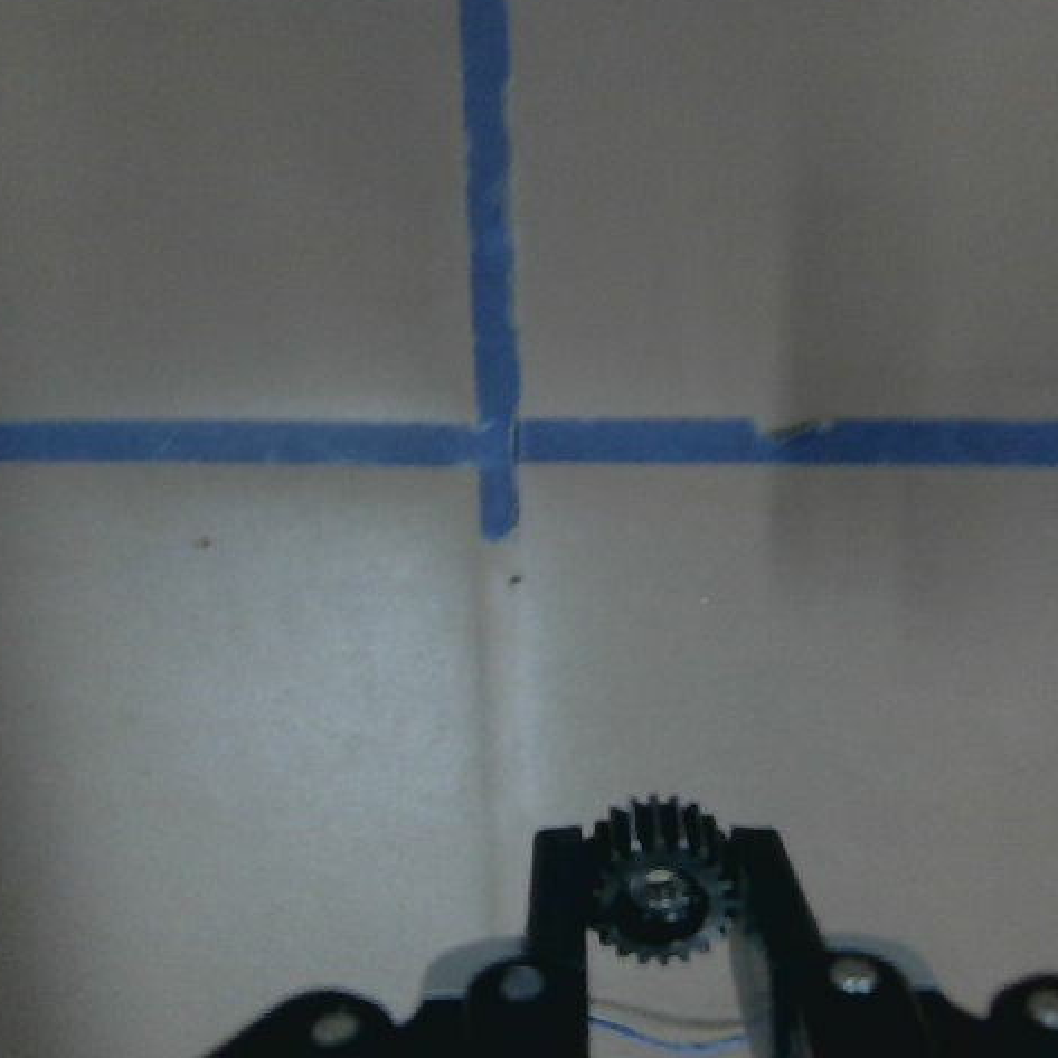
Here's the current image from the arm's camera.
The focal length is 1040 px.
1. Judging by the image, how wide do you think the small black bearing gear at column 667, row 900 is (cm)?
1.8 centimeters
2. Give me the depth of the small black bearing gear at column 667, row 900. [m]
0.143 meters
